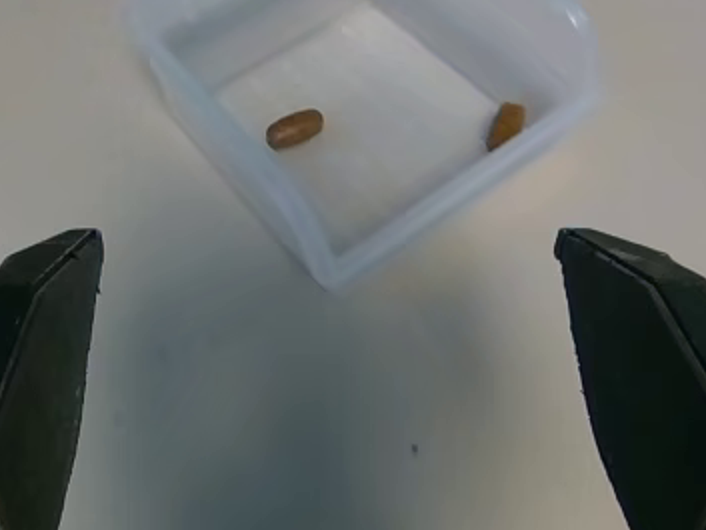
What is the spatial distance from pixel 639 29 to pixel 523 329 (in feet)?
0.39

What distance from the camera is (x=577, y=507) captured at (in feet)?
0.60

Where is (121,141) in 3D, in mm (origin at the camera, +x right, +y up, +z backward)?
(-75, 40, -249)

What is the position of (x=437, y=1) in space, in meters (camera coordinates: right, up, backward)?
(0.029, 0.091, -0.273)

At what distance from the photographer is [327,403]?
19.9 centimetres

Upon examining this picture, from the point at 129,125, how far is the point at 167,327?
0.08m

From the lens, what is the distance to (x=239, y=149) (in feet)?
0.79

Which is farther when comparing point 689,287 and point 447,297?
point 447,297

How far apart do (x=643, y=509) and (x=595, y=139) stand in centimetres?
15.8

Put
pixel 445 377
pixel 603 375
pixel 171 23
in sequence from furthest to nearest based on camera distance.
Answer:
pixel 171 23
pixel 445 377
pixel 603 375

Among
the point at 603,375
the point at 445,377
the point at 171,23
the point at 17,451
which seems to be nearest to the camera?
the point at 17,451

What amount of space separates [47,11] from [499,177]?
183 mm

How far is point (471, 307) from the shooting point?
0.21 metres

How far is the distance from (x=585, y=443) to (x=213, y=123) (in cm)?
14.1

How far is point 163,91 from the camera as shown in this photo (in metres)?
0.26

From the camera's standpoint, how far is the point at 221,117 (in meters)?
0.25

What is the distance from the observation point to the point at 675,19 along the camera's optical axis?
26.4cm

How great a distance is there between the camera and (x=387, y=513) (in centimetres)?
18.4

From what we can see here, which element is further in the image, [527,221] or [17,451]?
[527,221]

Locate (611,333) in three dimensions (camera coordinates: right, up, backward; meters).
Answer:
(0.034, -0.009, -0.111)

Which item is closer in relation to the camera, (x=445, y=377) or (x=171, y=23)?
(x=445, y=377)

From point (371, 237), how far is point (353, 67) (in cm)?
7.1

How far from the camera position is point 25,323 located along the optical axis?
0.300 feet
